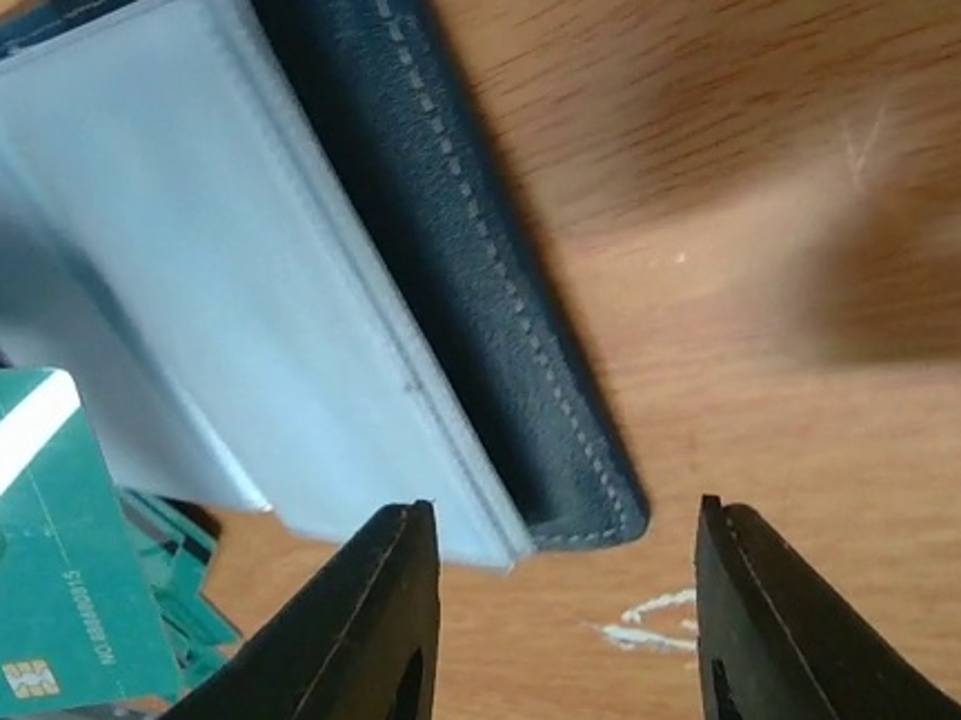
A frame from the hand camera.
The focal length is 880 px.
Prompt: Suppose the picture were reflected as in a mirror. Where would the teal credit card located at <25, 612> sit relative to the gripper, right or left?
Response: right

Prompt: If the goal is to get the teal credit card located at <25, 612> farther from the photo's vertical midline, should I tap its left or right side?
Response: right

